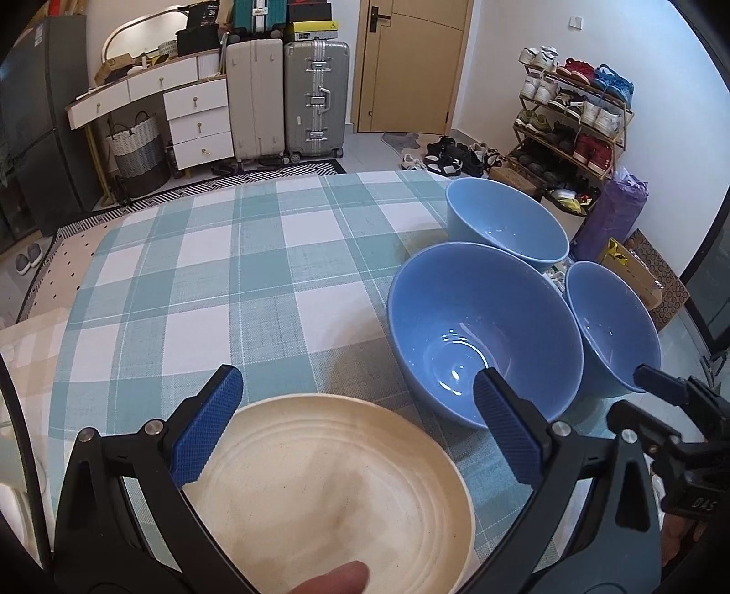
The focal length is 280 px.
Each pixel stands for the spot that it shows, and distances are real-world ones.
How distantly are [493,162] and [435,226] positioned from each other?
227.0 centimetres

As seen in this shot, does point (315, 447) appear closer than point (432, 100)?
Yes

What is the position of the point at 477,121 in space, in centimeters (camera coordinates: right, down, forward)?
(138.4, -188.8, 252.6)

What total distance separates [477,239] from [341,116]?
1.944 m

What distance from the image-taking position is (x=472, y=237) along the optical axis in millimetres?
331

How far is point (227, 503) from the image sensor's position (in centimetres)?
17.1

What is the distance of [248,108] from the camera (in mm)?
1530

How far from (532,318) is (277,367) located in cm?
29.2

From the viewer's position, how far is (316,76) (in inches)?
59.16

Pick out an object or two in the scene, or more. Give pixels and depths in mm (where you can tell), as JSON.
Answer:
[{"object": "shoe rack", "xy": [574, 119]}, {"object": "checked table", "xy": [273, 274], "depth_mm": 382}, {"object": "door", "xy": [410, 64], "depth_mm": 2142}]

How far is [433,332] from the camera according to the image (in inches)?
11.79

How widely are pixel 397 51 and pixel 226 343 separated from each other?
3008 millimetres

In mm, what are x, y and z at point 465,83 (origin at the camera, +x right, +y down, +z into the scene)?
(1287, -2397, 2424)

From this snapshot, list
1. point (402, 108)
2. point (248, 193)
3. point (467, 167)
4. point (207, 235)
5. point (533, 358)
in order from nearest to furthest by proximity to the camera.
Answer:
point (533, 358)
point (207, 235)
point (248, 193)
point (467, 167)
point (402, 108)

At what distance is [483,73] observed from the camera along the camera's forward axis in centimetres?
212.3

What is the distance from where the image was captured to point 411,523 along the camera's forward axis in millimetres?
170

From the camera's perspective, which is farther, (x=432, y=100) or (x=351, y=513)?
(x=432, y=100)

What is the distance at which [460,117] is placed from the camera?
276.7cm
